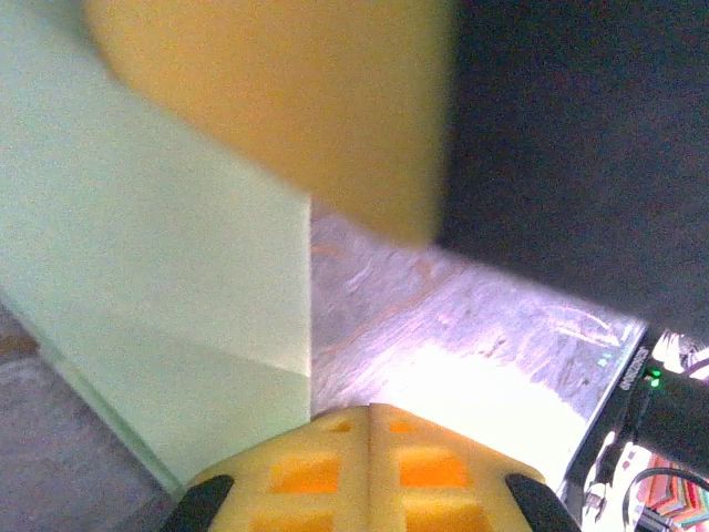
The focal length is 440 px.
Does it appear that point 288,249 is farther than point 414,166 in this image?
Yes

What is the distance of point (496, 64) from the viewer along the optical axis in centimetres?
2.3

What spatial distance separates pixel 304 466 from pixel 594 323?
0.195m

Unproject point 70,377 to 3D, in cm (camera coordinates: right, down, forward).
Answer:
(-3.5, 1.3, 5.2)

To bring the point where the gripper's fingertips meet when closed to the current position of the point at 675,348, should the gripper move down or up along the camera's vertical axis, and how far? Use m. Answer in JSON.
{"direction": "down", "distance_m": 0.038}

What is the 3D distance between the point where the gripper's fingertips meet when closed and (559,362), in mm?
134

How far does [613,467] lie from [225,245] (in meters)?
0.318

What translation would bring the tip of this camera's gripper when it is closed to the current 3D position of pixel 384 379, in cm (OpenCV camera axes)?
(0.4, -0.9, 0.7)

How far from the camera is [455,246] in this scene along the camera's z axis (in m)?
0.028

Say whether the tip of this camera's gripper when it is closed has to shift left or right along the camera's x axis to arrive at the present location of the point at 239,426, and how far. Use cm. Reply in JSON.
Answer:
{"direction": "left", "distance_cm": 2.1}

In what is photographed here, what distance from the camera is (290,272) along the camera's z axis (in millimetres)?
72

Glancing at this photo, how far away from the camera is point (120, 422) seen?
0.058 m

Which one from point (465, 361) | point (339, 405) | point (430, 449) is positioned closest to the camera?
point (430, 449)

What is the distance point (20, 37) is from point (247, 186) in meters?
0.029

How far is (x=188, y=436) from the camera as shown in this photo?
66mm

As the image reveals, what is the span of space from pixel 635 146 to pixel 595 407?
0.970 ft

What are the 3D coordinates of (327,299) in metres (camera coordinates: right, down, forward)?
(-0.006, 0.006, 0.080)

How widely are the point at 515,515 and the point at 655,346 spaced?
0.343m

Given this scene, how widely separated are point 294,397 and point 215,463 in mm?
17

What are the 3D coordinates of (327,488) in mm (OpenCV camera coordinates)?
(-5, 36, 71)

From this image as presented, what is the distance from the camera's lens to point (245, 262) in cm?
6.6

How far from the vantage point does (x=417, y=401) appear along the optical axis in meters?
0.113

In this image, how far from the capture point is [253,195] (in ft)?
0.209

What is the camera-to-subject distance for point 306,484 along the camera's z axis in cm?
7.2

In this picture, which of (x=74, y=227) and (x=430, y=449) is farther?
(x=430, y=449)

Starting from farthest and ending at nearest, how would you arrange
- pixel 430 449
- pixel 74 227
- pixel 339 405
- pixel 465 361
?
pixel 465 361 > pixel 339 405 > pixel 430 449 > pixel 74 227

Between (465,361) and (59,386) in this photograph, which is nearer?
(59,386)
